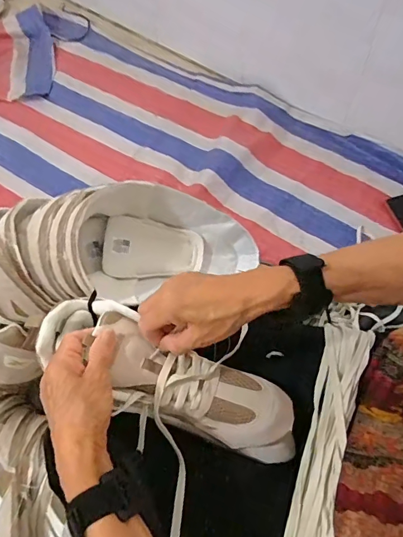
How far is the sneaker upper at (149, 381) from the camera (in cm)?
42.2
